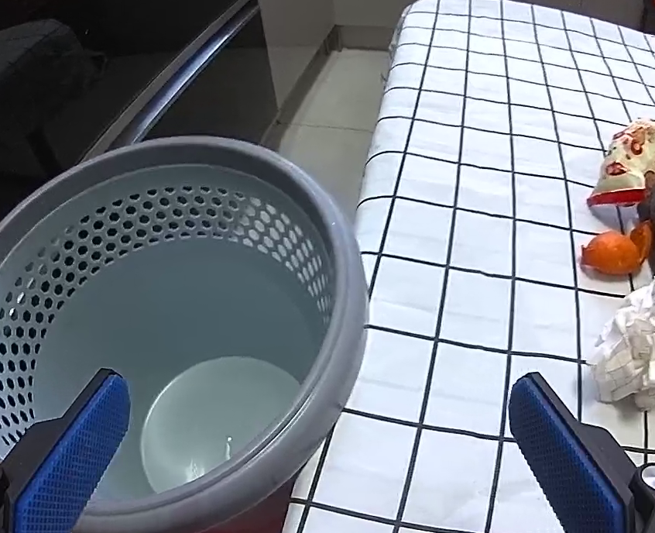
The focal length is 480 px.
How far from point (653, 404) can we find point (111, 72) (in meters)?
0.566

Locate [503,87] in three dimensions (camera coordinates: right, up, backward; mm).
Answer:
(158, 158, -382)

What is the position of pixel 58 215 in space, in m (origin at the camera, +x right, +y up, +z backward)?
(-0.202, 0.036, -0.315)

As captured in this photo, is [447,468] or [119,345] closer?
[447,468]

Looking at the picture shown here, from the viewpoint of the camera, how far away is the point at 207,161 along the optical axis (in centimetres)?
32.3

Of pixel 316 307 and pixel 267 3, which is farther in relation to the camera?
pixel 267 3

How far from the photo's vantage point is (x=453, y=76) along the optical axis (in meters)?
0.396

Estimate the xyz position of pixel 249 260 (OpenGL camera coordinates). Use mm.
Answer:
(-63, 4, -380)

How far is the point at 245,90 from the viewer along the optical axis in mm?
803

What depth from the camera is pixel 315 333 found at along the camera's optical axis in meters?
0.356

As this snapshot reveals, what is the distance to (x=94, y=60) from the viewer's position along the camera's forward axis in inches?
16.82

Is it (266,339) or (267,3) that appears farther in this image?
(267,3)

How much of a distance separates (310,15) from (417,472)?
1.126 m

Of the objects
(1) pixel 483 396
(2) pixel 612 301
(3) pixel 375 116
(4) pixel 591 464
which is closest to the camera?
(4) pixel 591 464

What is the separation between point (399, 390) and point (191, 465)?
11.64 inches

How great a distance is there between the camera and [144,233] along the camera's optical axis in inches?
14.59

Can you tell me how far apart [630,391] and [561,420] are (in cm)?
14.0

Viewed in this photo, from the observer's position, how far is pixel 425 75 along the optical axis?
39.9cm

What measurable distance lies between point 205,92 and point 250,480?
2.062 feet

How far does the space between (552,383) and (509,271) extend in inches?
2.85

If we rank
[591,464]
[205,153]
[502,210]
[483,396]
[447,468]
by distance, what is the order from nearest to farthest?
[591,464], [447,468], [483,396], [502,210], [205,153]

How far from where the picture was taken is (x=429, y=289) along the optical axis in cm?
25.4

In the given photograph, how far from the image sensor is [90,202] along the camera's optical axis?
0.327 m
